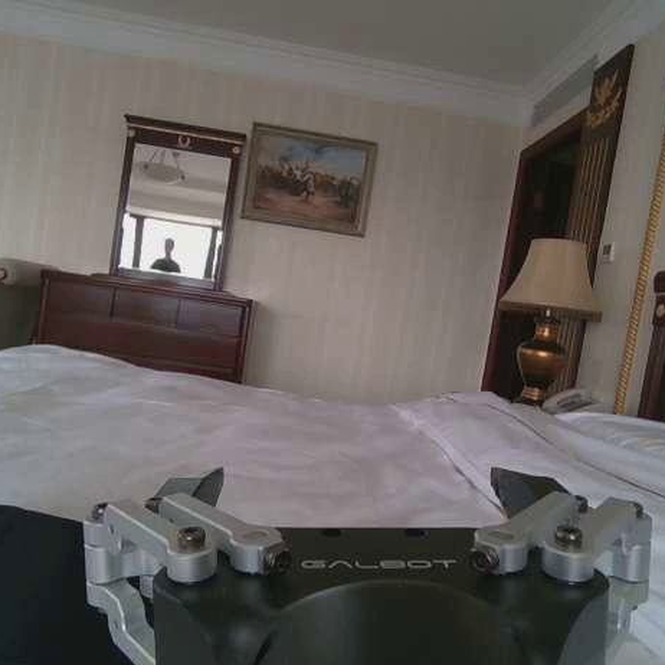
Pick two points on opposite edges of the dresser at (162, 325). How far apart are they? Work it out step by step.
Physical size ≈ 113.3 cm
Edge pixels: (42, 306), (247, 340)
Size in pixels = √((247 − 42)² + (340 − 306)²) = 208 px
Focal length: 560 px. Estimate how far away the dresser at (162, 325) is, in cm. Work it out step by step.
Depth = focal length × physical size / size in pixels = 560 × 113.3 / 208 = 305.0 cm
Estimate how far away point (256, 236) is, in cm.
362.1
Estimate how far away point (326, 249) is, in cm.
366.2
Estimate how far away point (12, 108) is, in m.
3.445
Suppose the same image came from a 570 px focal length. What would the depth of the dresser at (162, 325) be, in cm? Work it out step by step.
Depth = focal length × physical size / size in pixels = 570 × 113.3 / 208 = 310.5 cm
